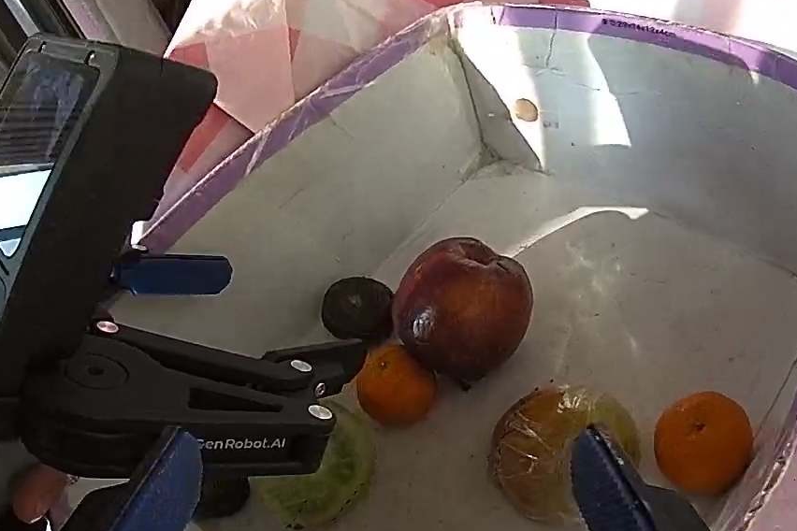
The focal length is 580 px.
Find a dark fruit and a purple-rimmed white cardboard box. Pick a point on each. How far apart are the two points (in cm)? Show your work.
Dark fruit: pixel (465, 300), depth ≈ 24.7 cm
Purple-rimmed white cardboard box: pixel (673, 181), depth ≈ 27.8 cm
Gap across the image ≈ 13.4 cm
Depth gap = 27.8 - 24.7 = 3.1 cm
Total distance = √(gap across the image² + depth gap²) = √(13.4² + 3.1²) = 13.8 cm
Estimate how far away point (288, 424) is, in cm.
15.2
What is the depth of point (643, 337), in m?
0.260
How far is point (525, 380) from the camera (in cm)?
27.2
